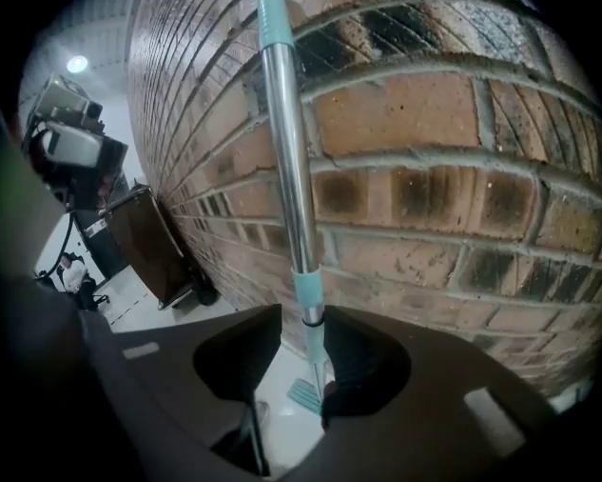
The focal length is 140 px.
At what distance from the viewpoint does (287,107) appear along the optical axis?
0.222ft

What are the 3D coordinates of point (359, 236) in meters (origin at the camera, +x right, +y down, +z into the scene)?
(0.056, -0.004, 0.131)

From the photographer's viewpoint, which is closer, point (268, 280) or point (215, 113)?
point (215, 113)

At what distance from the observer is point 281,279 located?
275 millimetres

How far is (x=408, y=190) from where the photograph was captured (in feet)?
0.282

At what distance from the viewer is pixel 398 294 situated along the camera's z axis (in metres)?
0.139

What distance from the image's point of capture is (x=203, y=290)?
1077mm

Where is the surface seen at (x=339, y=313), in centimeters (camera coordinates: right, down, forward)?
(2.4, 4.6, 8.3)

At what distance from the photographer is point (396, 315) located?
15.7cm

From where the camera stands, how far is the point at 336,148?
0.324 feet

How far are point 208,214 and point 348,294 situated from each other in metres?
0.370

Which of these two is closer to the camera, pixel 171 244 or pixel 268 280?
pixel 268 280

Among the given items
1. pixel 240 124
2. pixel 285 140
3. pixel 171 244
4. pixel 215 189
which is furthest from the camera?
pixel 171 244

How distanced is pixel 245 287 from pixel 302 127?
51.3cm

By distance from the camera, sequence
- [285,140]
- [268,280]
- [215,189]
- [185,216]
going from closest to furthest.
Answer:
[285,140]
[215,189]
[268,280]
[185,216]

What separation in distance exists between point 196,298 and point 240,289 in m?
0.957

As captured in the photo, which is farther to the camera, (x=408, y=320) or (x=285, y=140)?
(x=408, y=320)

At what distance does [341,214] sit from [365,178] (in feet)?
0.130

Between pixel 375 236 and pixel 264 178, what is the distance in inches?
5.35

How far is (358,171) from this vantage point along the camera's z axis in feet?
0.329

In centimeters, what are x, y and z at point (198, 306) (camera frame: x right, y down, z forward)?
(-95.7, 61.4, 112.0)

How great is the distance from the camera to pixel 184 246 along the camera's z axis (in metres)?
1.202

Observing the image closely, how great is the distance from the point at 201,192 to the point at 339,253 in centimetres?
34.3
